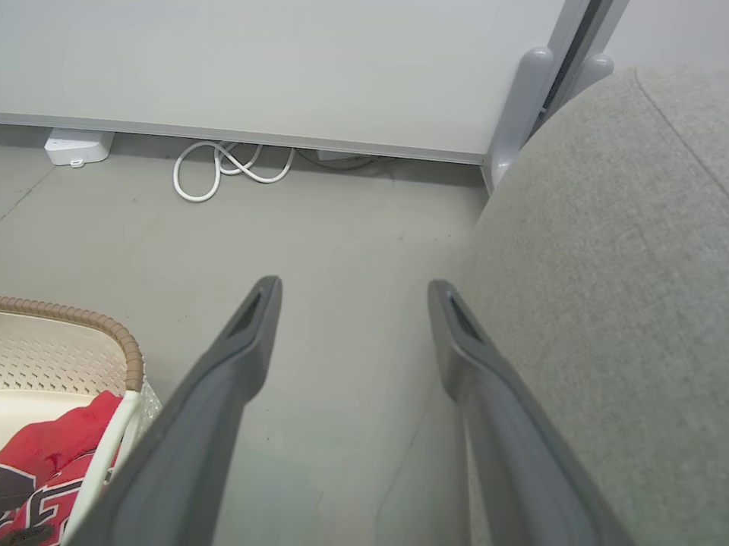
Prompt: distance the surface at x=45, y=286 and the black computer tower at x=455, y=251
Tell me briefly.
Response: There isn't a black computer tower in this view.

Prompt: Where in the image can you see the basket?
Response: x=26, y=308

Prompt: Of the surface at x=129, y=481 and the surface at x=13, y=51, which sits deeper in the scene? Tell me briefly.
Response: The more distant is the surface at x=13, y=51.

